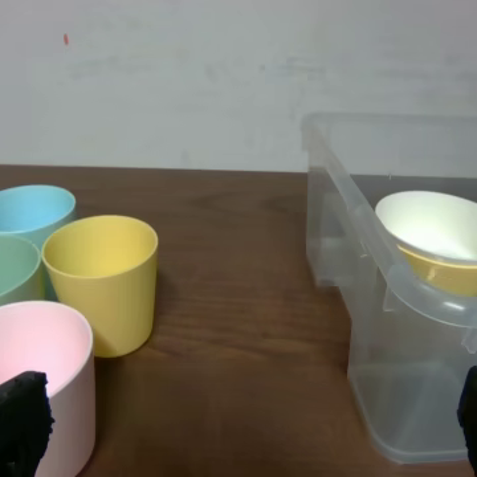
### Sweeping a sheet leftward across the whole view, which ends up covered first: the yellow cup at [101, 251] or the light blue cup at [24, 211]?
A. the light blue cup
B. the yellow cup
B

### Taking max over x of the image's centre point and the light blue cup at [24, 211], which would be picked, the object or the centre?
A. the object
B. the centre
B

